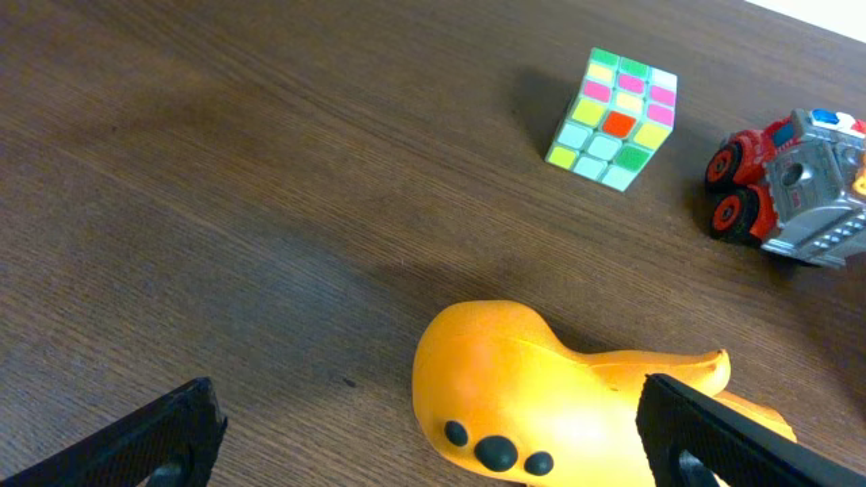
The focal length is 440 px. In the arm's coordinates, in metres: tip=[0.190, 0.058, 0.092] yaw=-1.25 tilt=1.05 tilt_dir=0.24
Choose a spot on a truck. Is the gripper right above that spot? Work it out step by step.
Truck: at (799, 186)
Where the gripper would land: (395, 465)
Error right in the picture ≈ 0.201 m
Error up in the picture ≈ 0.130 m
Picture right, in the arm's axes = (cos(yaw), sin(yaw)) = (cos(-1.25), sin(-1.25)) = (0.315, -0.949)
Picture up, in the arm's axes = (-sin(yaw), cos(yaw)) = (0.949, 0.315)
Move = error right × picture right + error up × picture up = 0.201 × (0.315, -0.949) + 0.130 × (0.949, 0.315) = (0.187, -0.150) m
New position = tip + move = (0.190, 0.058) + (0.187, -0.150) = (0.377, -0.092) m
Distance to move = √(0.187² + (-0.150)²) = 0.240 m
Lined up (within 0.02 m)? 0.240 ≥ 0.02, so no
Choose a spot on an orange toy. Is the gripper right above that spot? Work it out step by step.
Orange toy: at (568, 398)
Where the gripper would land: (395, 465)
Error right in the picture ≈ 0.053 m
Error up in the picture ≈ 0.014 m
Picture right, in the arm's axes = (cos(yaw), sin(yaw)) = (cos(-1.25), sin(-1.25)) = (0.315, -0.949)
Picture up, in the arm's axes = (-sin(yaw), cos(yaw)) = (0.949, 0.315)
Move = error right × picture right + error up × picture up = 0.053 × (0.315, -0.949) + 0.014 × (0.949, 0.315) = (0.030, -0.046) m
New position = tip + move = (0.190, 0.058) + (0.030, -0.046) = (0.220, 0.012) m
Distance to move = √(0.030² + (-0.046)²) = 0.055 m
Lined up (within 0.02 m)? 0.055 ≥ 0.02, so no
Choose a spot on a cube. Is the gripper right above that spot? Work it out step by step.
Cube: at (614, 121)
Where the gripper would land: (395, 465)
Error right in the picture ≈ 0.113 m
Error up in the picture ≈ 0.175 m
Picture right, in the arm's axes = (cos(yaw), sin(yaw)) = (cos(-1.25), sin(-1.25)) = (0.315, -0.949)
Picture up, in the arm's axes = (-sin(yaw), cos(yaw)) = (0.949, 0.315)
Move = error right × picture right + error up × picture up = 0.113 × (0.315, -0.949) + 0.175 × (0.949, 0.315) = (0.202, -0.052) m
New position = tip + move = (0.190, 0.058) + (0.202, -0.052) = (0.392, 0.006) m
Distance to move = √(0.202² + (-0.052)²) = 0.209 m
Lined up (within 0.02 m)? 0.209 ≥ 0.02, so no
